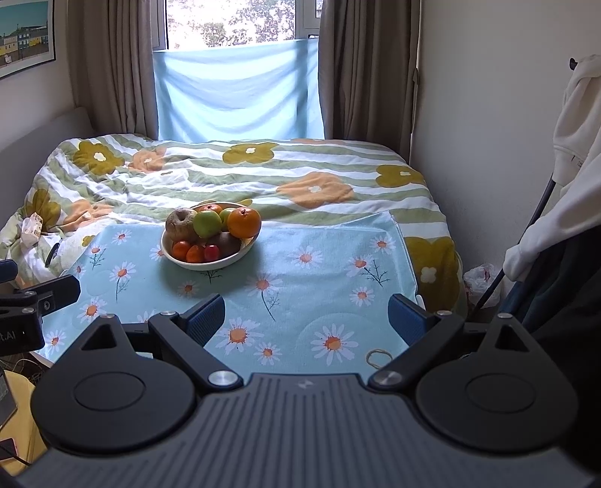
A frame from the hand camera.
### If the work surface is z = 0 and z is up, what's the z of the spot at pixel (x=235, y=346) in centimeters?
Around 0.0 cm.

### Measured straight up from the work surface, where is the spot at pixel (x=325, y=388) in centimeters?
Around 28.5 cm.

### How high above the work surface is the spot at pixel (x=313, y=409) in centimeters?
Around 28.8 cm.

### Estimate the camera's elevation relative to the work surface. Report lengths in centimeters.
Around 34.6 cm.

